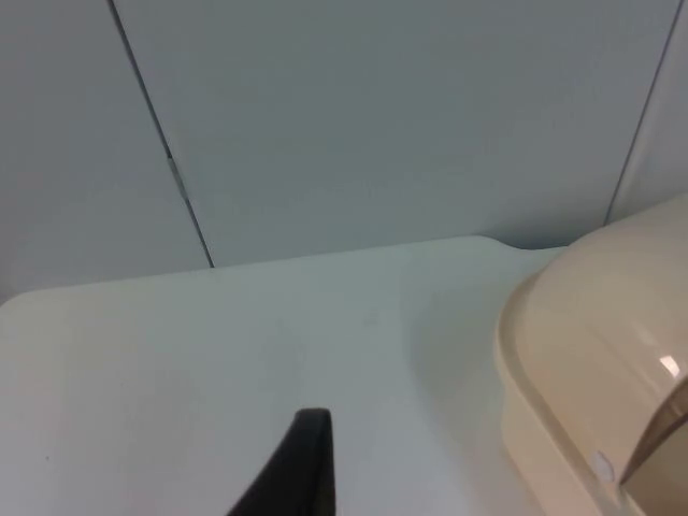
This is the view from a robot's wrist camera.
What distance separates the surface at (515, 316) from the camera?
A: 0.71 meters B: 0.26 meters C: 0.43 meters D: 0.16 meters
C
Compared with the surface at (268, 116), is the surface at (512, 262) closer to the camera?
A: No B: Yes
A
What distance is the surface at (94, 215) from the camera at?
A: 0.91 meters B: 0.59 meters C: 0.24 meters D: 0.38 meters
B
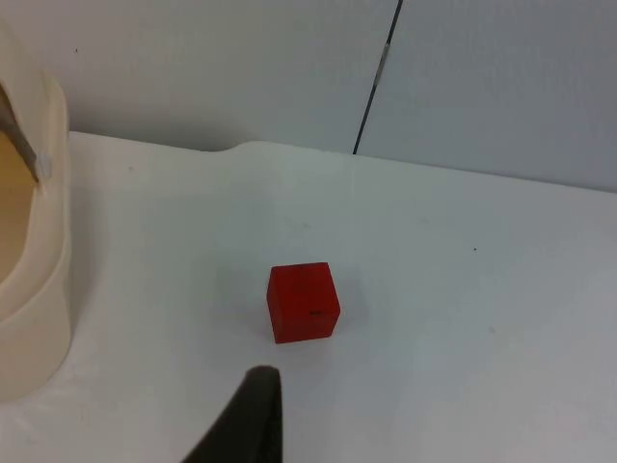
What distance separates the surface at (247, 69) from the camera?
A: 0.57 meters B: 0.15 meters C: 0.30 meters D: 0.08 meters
A
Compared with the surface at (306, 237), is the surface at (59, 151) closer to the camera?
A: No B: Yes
B
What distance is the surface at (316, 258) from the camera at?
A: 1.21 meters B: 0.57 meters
B
